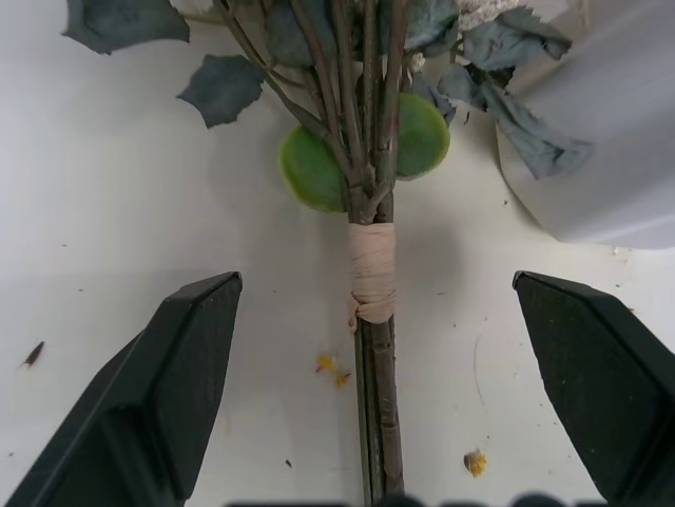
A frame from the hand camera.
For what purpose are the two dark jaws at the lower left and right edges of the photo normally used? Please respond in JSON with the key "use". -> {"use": "gripping and holding objects"}
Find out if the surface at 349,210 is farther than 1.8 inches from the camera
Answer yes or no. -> Yes.
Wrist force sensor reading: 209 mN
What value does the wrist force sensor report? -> The wrist force sensor reports 209 mN.
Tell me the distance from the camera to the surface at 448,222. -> 5.5 inches.
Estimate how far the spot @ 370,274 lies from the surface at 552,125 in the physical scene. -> 2.7 inches.
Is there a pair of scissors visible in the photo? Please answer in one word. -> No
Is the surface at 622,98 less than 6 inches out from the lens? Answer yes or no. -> Yes.
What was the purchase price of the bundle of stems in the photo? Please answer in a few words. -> Cannot be determined from the photo.
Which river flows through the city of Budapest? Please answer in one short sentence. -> The Danube flows through Budapest.
